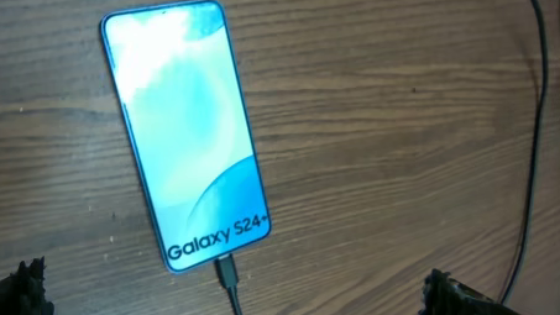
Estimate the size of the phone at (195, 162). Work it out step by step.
Real size ≈ 15.8 cm
Endpoints: (159, 6), (218, 256)
Apparent size = √((218 - 159)² + (256 - 6)²) = 257 px
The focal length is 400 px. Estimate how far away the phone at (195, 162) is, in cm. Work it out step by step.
Depth = focal length · real size / apparent size = 400 · 15.8 / 257 = 24.6 cm
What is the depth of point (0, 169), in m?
0.211
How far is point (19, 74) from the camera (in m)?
0.213
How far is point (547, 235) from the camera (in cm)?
43.6
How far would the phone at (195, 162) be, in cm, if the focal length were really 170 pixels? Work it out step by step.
Depth = focal length · real size / apparent size = 170 · 15.8 / 257 = 10.5 cm
